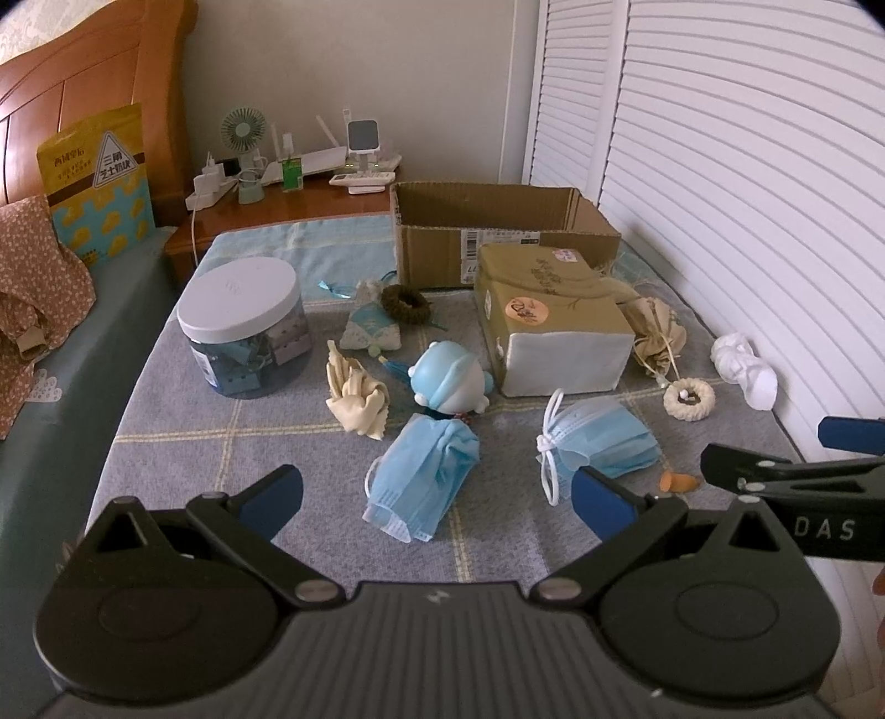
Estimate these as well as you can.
Q1. Would it be false to say the tissue pack is to the right of the brown scrunchie from the camera's view?
A1. no

Q2. Should the camera swing left or right to bring the grey checked cloth at (183, 420) toward the centre of the view?
A2. left

Q3. Which side of the grey checked cloth at (183, 420) would you tap to send it away from the middle of the picture, right or left?
A3. right

Q4. Taking error as where the robot ended minus where it should be, in image x increasing rightward: if it should be at the folded blue face mask at (602, 442) but ended at the patterned sachet at (367, 328), is the error negative or positive?
A4. negative

